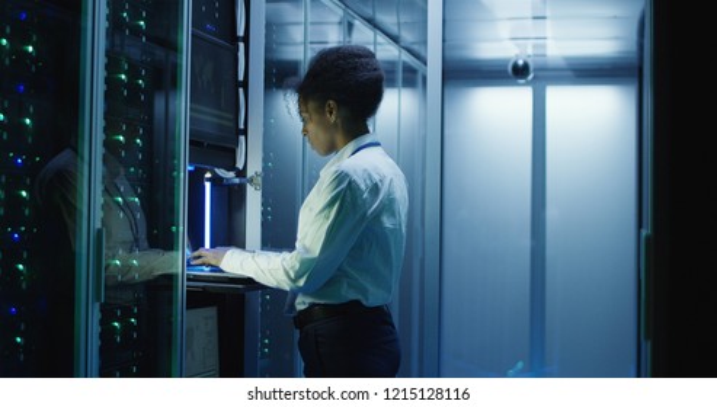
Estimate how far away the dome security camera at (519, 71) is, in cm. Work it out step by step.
Endpoints: (520, 56), (520, 82)
Actual span ≈ 15.6 cm
Span in the image = 82 - 56 = 26 px
Focal length ≈ 840 px
Distance = focal length · actual span / span in the image = 840 · 15.6 / 26 = 504.0 cm
